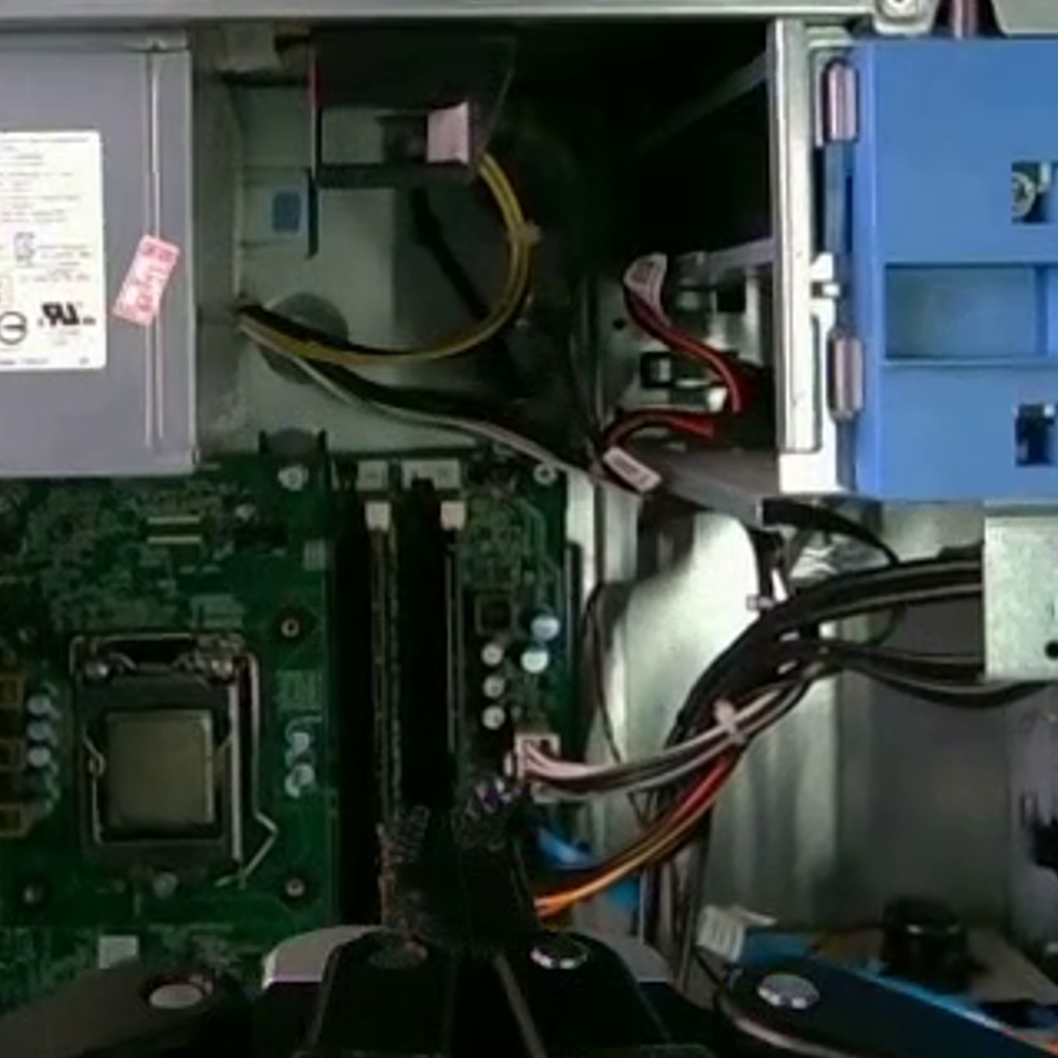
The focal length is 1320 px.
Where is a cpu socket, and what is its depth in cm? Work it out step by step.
Pixel: (164, 704)
Endpoints: (164, 639), (170, 871)
Size in the image = sqrt((170 - 164)^2 + (871 - 639)^2) = 232 px
Real size ≈ 6.6 cm
Depth = focal length * real size / size in the image = 1320 * 6.6 / 232 = 37.6 cm
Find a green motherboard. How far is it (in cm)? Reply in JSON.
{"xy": [67, 714], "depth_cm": 37.5}
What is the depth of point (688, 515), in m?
0.398
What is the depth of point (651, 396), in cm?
38.6
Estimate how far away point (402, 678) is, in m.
0.375
